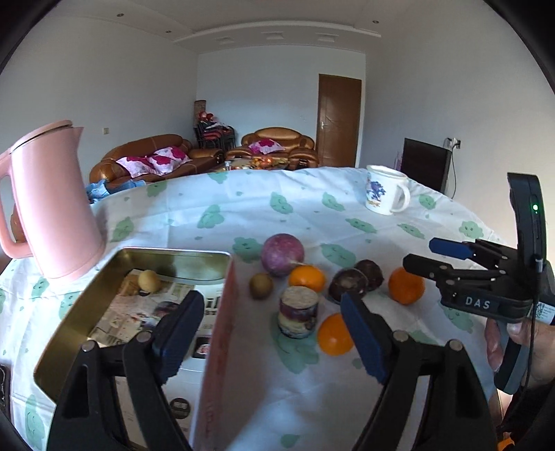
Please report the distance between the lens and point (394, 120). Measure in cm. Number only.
224.1

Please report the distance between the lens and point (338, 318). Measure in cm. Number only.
16.2

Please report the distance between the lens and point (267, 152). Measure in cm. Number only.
327.9

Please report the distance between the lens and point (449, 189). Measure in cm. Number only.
112.9

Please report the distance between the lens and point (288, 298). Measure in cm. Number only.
18.2

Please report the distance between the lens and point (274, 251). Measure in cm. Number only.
23.5

